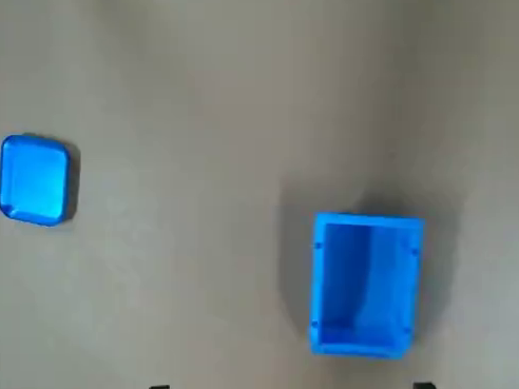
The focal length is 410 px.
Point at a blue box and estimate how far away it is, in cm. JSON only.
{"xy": [365, 256], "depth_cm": 51.4}
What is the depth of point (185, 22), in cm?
48.7
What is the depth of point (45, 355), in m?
0.571
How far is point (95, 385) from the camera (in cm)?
57.2
